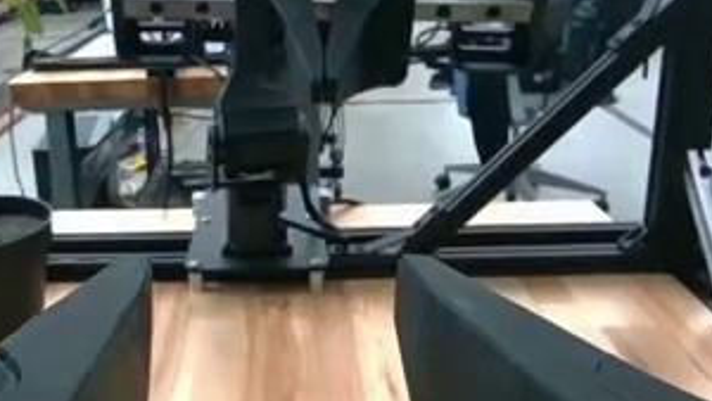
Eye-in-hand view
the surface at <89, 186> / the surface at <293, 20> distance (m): 1.846
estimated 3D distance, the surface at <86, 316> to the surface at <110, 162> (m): 2.236
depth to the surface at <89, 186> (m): 2.021
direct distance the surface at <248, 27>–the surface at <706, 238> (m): 0.508
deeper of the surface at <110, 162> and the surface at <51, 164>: surface at <110, 162>
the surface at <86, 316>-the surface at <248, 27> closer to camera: surface at <86, 316>
